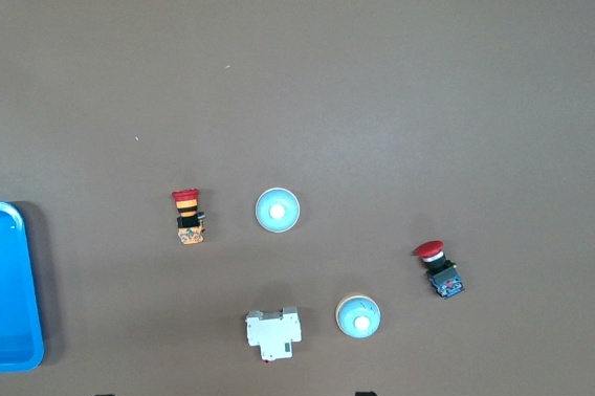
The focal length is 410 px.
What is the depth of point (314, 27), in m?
0.552
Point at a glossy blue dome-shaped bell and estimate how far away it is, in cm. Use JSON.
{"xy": [277, 209], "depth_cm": 55.4}
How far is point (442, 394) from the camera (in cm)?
62.1
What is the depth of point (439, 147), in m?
0.565
